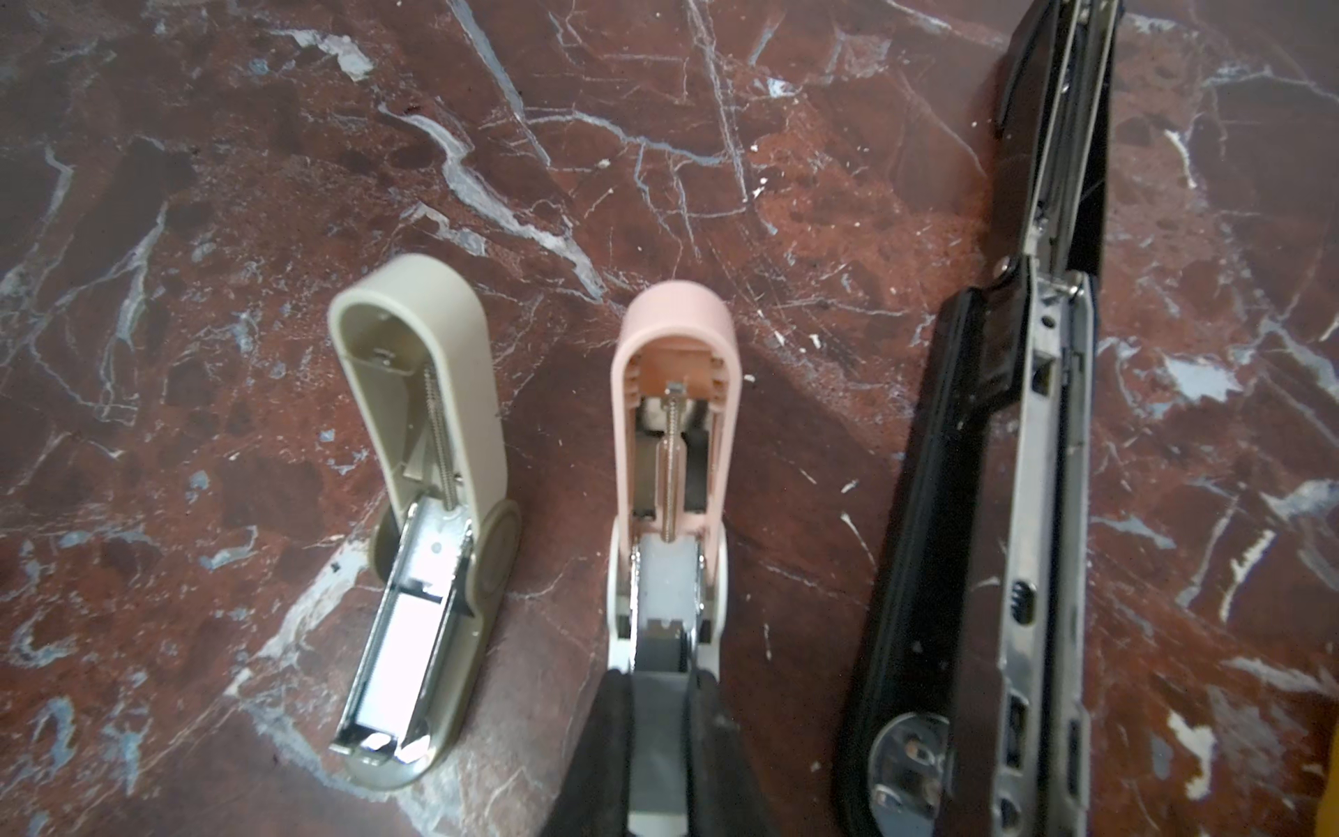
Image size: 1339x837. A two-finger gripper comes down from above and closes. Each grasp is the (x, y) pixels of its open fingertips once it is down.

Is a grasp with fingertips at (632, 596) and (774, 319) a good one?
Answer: Yes

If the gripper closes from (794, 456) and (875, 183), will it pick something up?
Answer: No

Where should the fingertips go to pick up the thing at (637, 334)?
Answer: [[577, 438], [765, 485]]

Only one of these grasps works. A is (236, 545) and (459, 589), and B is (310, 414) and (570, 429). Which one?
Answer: B

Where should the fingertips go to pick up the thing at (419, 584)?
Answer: [[314, 407], [566, 437]]

